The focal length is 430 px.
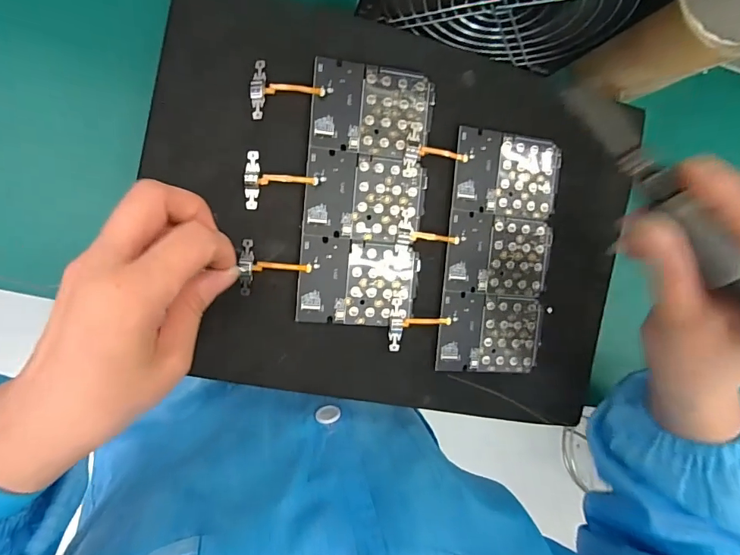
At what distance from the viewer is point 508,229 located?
313 millimetres

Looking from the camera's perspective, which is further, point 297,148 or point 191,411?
point 191,411

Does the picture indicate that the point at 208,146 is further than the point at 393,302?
No

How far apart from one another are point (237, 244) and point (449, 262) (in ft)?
0.47

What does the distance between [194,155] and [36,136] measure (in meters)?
0.40

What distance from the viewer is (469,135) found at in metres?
0.30

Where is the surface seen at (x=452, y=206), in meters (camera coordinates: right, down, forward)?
(0.055, -0.048, 0.300)

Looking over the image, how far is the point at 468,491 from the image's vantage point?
29.1 centimetres

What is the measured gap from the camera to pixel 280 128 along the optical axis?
0.27m

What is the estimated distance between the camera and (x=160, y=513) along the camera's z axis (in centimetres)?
24.5

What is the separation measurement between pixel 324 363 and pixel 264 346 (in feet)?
0.14

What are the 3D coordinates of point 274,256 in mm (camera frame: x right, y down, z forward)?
(-62, -13, 271)

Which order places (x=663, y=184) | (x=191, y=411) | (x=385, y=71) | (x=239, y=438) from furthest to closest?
1. (x=191, y=411)
2. (x=239, y=438)
3. (x=385, y=71)
4. (x=663, y=184)

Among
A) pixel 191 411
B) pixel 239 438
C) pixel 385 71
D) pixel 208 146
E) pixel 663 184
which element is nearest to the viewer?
pixel 663 184

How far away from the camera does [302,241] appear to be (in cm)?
27.3

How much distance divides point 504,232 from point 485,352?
86 mm

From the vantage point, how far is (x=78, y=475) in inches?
8.42

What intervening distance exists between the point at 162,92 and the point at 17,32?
37.2cm

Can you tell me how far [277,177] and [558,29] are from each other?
0.19 m

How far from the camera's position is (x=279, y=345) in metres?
0.28

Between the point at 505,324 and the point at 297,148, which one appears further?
the point at 505,324

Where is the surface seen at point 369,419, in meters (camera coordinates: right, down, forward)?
(-0.001, 0.118, 0.357)

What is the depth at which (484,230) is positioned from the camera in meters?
0.31
